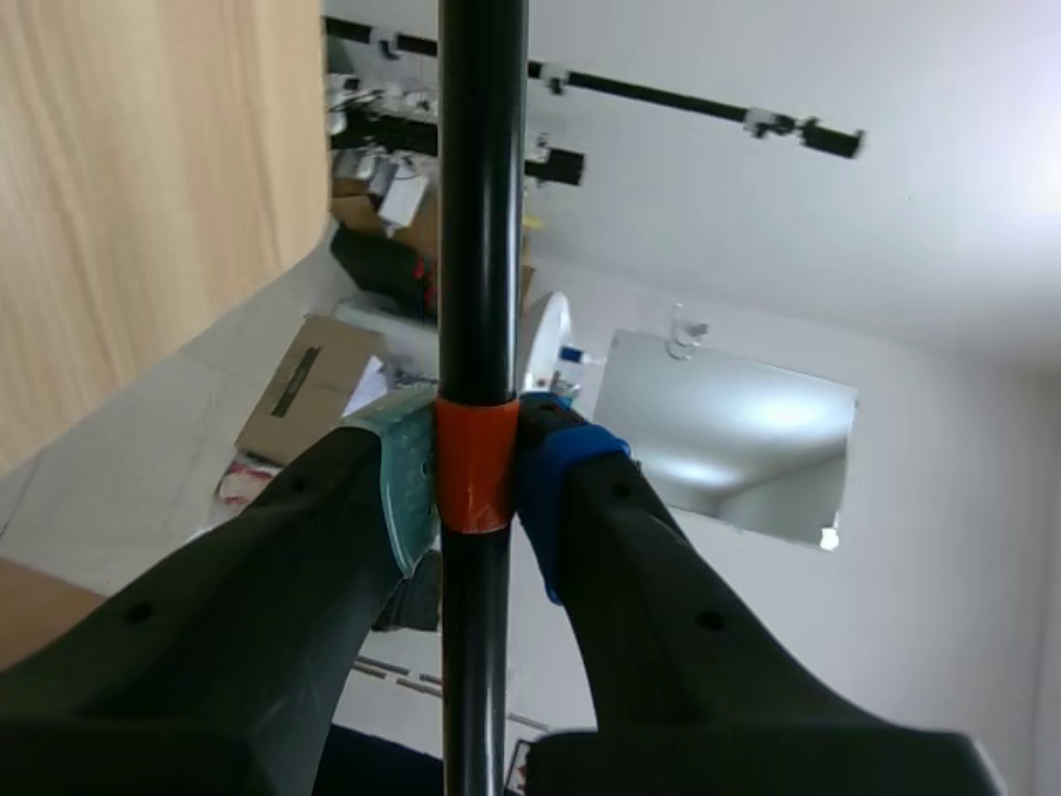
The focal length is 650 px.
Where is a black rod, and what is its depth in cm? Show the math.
Position in the image: (479, 247)
Edges: (438, 397), (516, 398)
Size in pixels = sqrt((516 - 438)^2 + (398 - 397)^2) = 78 px
Physical size ≈ 1.3 cm
Depth = focal length * physical size / size in pixels = 650 * 1.3 / 78 = 10.8 cm
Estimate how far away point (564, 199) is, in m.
2.115
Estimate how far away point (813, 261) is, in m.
2.027
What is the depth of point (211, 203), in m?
0.380
